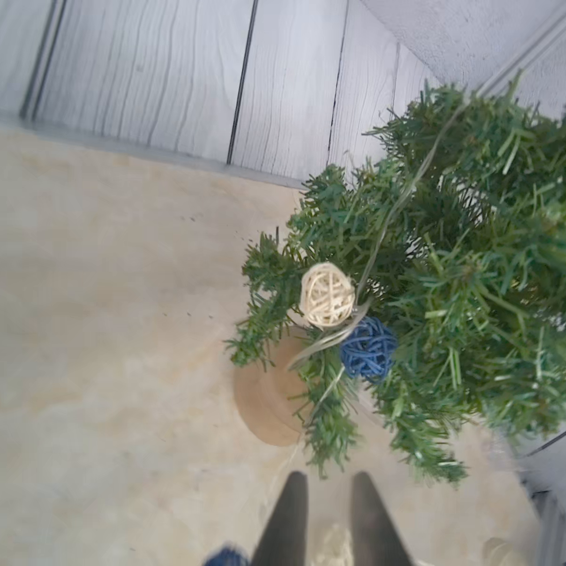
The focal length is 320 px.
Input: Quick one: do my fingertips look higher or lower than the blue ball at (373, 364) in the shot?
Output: lower
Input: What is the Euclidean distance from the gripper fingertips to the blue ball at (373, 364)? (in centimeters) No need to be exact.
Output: 6 cm
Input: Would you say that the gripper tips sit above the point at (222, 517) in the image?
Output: yes
